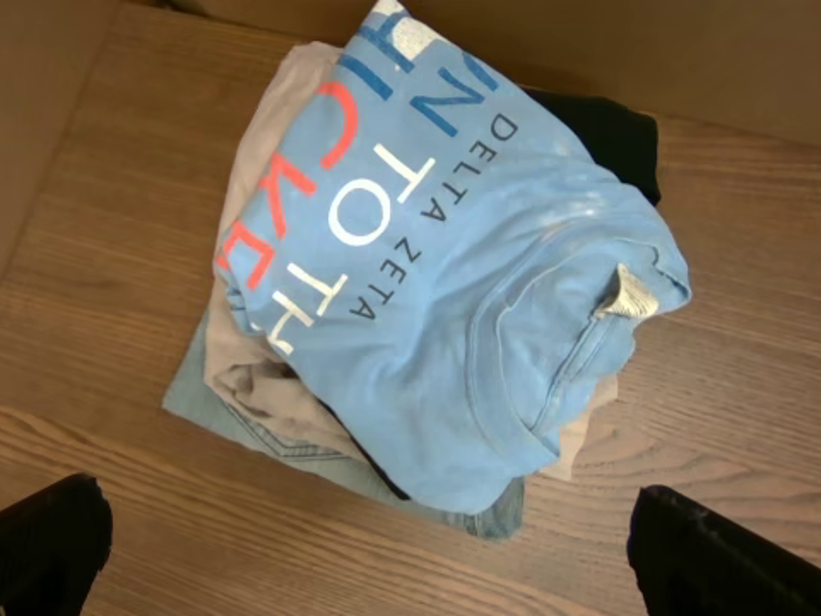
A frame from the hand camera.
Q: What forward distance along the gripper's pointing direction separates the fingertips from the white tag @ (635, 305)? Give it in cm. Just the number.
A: 18.7
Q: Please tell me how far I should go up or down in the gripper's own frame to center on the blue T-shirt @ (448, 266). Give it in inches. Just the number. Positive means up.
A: -1.8
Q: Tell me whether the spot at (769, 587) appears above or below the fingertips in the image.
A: below
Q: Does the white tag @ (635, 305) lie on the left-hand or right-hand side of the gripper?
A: right
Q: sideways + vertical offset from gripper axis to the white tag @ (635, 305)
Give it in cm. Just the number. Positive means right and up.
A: [13.8, -5.2]
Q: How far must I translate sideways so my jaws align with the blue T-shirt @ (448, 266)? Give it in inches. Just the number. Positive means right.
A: 1.8
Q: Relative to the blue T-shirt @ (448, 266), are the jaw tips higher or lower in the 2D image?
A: lower
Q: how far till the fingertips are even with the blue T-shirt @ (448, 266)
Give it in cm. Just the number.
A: 22.4
